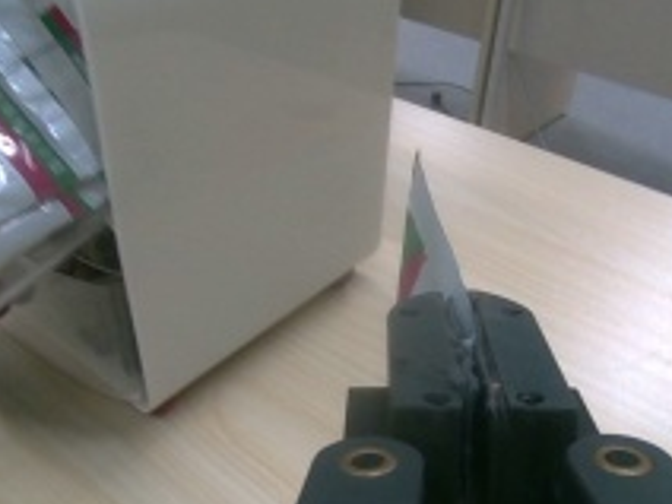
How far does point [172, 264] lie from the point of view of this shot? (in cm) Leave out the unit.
25.0
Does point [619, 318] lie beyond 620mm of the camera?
no
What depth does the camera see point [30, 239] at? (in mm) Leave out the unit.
204
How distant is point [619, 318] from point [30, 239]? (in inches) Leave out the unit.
11.2
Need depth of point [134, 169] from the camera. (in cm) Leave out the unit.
22.0
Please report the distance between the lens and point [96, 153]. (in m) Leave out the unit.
0.212
